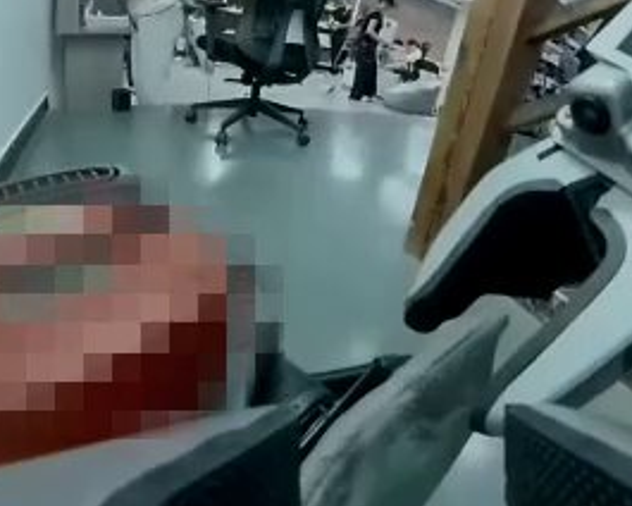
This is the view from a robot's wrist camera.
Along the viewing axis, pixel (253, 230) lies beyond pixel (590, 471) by 1050 mm.
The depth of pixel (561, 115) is 129 mm.
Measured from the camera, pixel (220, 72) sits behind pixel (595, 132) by 2051 mm.
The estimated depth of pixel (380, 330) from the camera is 792 mm.
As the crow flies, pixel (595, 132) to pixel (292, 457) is 149 mm.
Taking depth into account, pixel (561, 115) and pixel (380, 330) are 705 mm apart.
